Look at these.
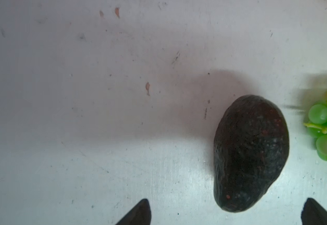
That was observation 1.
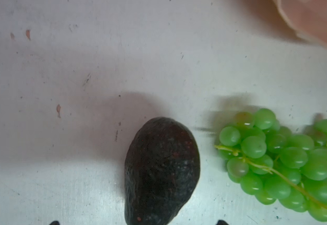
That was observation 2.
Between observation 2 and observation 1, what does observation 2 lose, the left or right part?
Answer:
left
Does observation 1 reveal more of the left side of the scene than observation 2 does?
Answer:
yes
